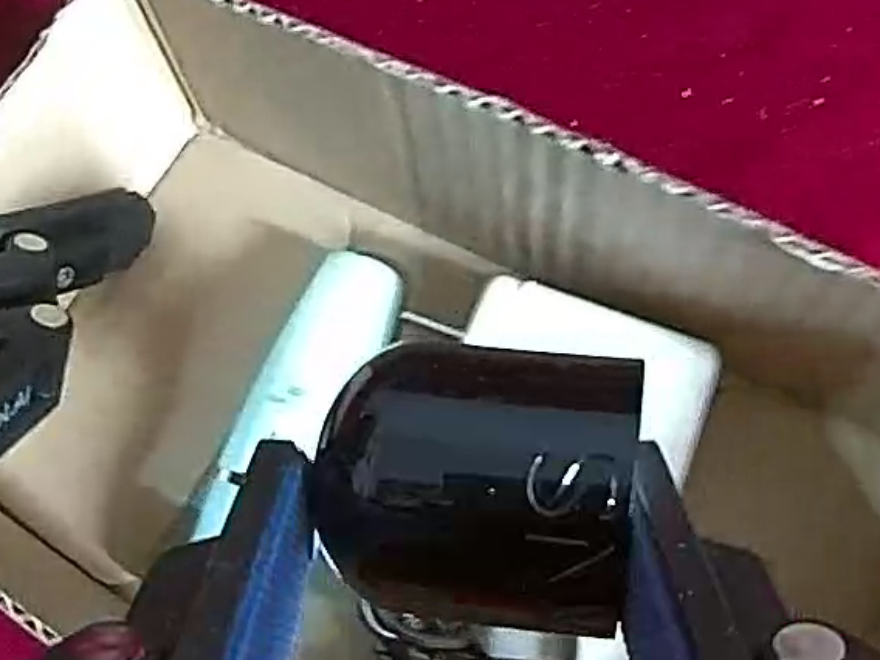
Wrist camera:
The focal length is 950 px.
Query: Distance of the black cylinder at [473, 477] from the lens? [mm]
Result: Around 108 millimetres.
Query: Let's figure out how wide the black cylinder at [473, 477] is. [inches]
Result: 1.5 inches wide.
